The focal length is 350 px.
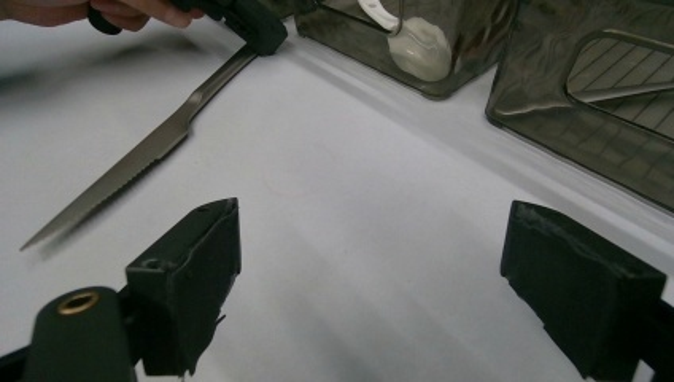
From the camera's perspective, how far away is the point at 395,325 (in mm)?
127

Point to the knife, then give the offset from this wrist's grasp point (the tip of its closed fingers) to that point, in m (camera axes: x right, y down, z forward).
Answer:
[126, 171], offset (-0.123, -0.017, 0.074)

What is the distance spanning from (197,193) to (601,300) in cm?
16.9

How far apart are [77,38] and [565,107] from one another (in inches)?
15.95

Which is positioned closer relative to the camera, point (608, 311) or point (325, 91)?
point (608, 311)

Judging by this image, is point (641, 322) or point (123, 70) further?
point (123, 70)

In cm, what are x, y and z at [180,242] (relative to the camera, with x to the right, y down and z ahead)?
(-3.1, 1.0, 6.9)

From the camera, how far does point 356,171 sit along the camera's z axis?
17.9 cm

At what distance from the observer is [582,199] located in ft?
0.511

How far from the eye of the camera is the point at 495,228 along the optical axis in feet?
0.491

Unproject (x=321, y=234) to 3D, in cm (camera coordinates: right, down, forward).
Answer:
(-0.7, 2.0, 15.6)

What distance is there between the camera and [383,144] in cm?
19.0

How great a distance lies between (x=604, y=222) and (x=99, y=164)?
0.264 m

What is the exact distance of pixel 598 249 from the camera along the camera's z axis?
0.068m

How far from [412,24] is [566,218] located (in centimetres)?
15.0

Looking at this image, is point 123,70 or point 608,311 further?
point 123,70

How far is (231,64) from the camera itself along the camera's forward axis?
0.848ft

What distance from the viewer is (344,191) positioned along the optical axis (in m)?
0.171
